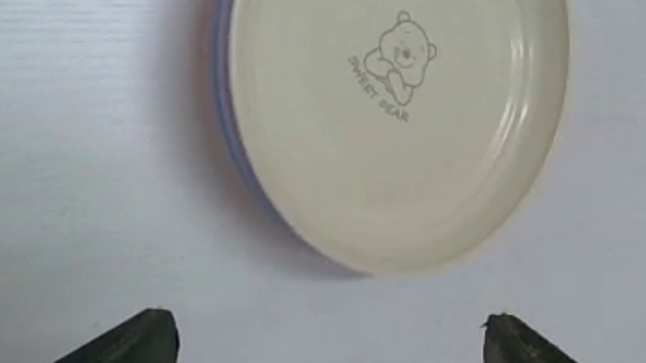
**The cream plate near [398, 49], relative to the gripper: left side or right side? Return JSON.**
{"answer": "right"}

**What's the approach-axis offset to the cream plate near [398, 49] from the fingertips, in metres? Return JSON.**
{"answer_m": 0.21}

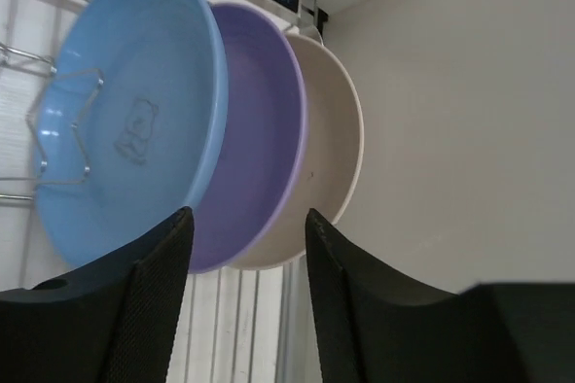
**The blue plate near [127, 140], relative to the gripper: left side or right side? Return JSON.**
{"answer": "left"}

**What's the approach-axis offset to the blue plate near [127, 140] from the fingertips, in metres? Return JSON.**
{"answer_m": 0.10}

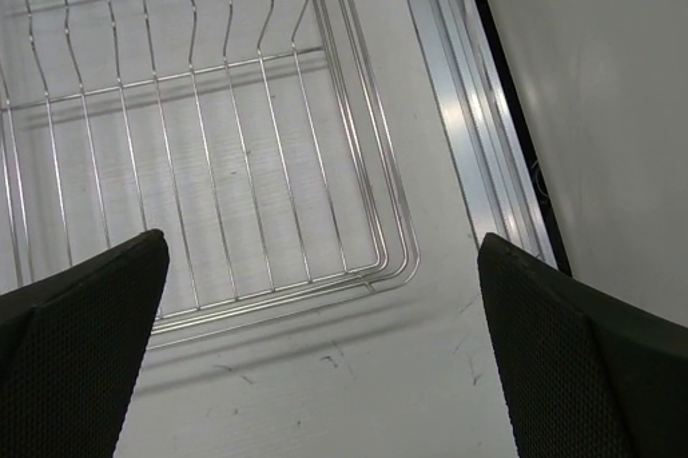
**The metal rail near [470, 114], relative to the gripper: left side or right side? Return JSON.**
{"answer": "right"}

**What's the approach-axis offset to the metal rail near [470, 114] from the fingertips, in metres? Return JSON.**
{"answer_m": 0.28}

